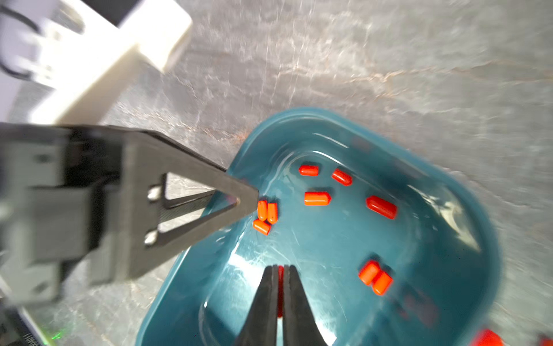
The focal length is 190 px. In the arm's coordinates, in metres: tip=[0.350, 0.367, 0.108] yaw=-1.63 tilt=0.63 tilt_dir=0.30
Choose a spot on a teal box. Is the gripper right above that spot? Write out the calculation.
Teal box: pixel (329, 239)
Spot straight below the gripper: (302, 239)
Gap right in the image ~ 0.025 m
Gap up in the image ~ 0.001 m
Image right, in the arm's axes = (cos(yaw), sin(yaw)) = (cos(-1.63), sin(-1.63)) = (-0.059, -0.998)
Image up, in the arm's axes = (-sin(yaw), cos(yaw)) = (0.998, -0.059)
Move = gap right * image right + gap up * image up = 0.025 * (-0.059, -0.998) + 0.001 * (0.998, -0.059) = (0.000, -0.025) m
Goal = tip + move = (0.350, 0.367) + (0.000, -0.025) = (0.350, 0.342) m
Distance to move = sqrt(0.000**2 + (-0.025)**2) = 0.025 m
Lined up (within 0.02 m)? 0.025 >= 0.02, so no
